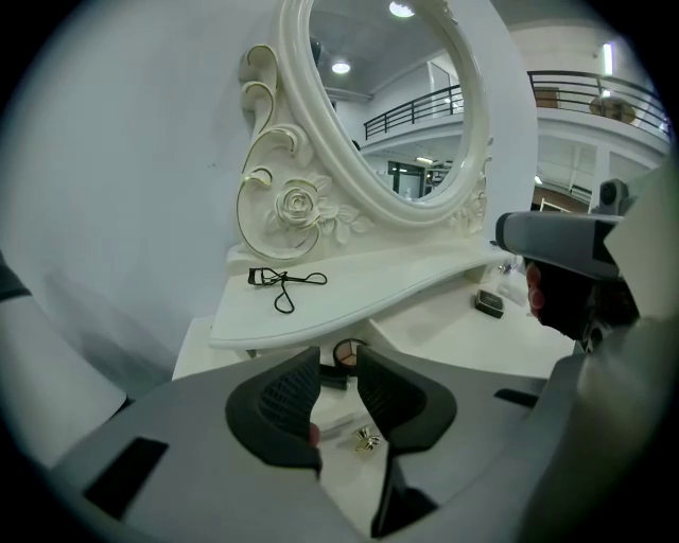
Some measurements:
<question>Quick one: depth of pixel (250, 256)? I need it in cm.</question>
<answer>Approximately 22.4 cm.</answer>
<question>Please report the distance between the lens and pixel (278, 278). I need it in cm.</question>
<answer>Approximately 20.1 cm.</answer>
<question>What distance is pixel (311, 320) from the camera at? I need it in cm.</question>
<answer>Approximately 16.0 cm.</answer>
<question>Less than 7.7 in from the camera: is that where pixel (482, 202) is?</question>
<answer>No.</answer>
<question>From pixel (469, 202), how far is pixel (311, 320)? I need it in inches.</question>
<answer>Approximately 20.1 in.</answer>
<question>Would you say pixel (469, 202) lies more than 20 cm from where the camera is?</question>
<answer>Yes.</answer>
